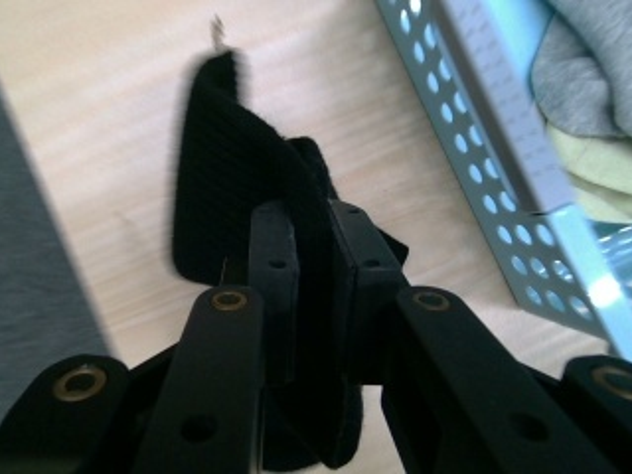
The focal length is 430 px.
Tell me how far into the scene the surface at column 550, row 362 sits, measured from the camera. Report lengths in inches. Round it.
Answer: 9in, roughly.
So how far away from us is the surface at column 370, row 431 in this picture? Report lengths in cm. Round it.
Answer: That's 22cm.
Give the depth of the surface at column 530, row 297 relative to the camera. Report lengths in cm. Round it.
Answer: Maybe 20cm.
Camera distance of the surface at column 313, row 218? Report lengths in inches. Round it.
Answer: About 4in.
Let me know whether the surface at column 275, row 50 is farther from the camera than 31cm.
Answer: Nope.
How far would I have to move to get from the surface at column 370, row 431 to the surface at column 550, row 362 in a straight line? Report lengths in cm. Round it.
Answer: Around 10cm, point to point.
